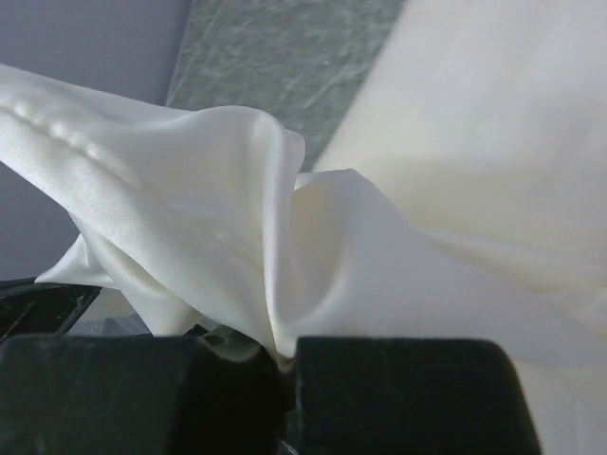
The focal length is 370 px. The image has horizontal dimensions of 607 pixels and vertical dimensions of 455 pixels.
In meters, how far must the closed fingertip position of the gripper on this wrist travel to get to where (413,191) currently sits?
0.21

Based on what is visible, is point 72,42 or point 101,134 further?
point 72,42

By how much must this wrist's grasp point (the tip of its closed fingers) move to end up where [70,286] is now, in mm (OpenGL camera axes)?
(-144, -20, -80)

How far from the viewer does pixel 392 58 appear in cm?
36.8

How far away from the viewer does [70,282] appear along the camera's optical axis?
225 mm

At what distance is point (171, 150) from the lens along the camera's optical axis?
0.346 feet

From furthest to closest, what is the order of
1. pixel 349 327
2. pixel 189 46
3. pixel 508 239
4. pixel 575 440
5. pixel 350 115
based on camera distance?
pixel 189 46
pixel 350 115
pixel 508 239
pixel 575 440
pixel 349 327

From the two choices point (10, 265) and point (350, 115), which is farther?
point (10, 265)

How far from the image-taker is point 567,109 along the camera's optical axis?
28.3 cm

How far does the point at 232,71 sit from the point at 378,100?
12.88 inches

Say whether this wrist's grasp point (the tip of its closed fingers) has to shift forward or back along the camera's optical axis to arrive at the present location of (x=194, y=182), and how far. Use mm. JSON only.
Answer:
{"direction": "back", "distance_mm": 45}

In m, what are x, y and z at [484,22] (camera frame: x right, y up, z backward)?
(0.150, 0.176, -0.320)

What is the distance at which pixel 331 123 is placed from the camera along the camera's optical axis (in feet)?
1.62

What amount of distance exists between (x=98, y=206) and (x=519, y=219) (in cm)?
29.2

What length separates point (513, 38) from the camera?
1.005ft

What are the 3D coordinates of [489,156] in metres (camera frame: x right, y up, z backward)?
(0.147, 0.056, -0.304)

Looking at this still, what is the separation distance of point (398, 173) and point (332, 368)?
1.071 feet

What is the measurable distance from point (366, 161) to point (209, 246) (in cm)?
28.9

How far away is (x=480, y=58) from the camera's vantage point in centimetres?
31.8

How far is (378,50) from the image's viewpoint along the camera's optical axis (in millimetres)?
465

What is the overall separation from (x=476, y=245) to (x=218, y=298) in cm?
26.1

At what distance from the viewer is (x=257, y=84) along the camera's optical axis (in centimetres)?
57.0

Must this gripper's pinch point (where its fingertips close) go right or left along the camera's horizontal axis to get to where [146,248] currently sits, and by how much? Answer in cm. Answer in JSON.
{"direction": "left", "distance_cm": 3.5}

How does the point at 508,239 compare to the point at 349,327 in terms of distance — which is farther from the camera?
the point at 508,239

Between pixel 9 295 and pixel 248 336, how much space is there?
0.709 feet

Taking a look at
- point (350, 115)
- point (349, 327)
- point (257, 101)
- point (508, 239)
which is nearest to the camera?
point (349, 327)

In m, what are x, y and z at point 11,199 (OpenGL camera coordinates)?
(-0.474, 0.041, -0.584)
